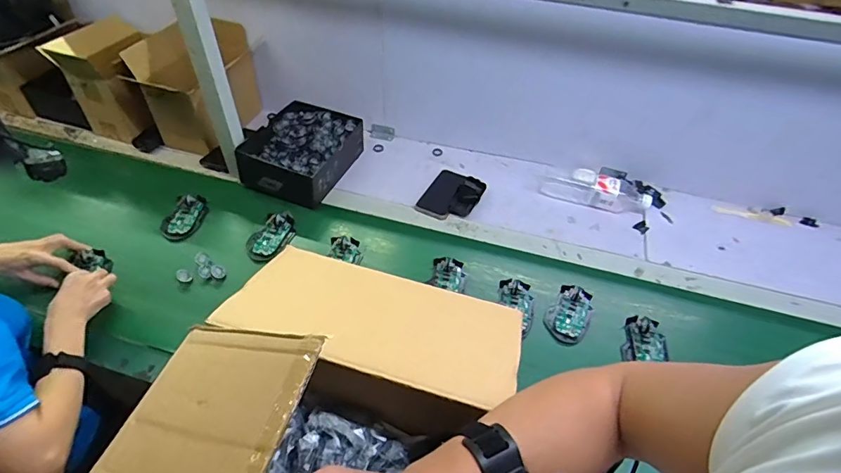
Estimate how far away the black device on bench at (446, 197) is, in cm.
102.4
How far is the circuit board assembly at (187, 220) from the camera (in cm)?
95.2
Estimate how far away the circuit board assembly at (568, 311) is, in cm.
82.5
